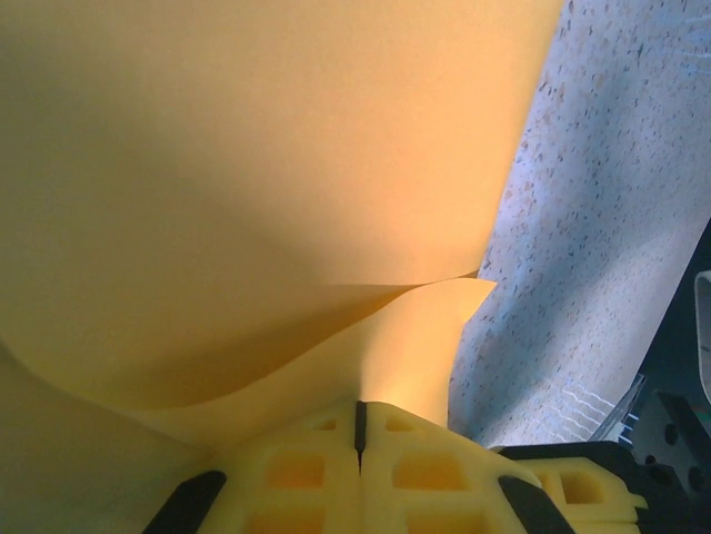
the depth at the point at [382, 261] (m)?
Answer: 0.08
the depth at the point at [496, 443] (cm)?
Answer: 19
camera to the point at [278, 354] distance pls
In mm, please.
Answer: 72
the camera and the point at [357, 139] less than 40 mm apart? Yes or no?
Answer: no
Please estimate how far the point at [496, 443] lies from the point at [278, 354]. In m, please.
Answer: 0.15
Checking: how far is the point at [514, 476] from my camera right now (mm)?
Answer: 61
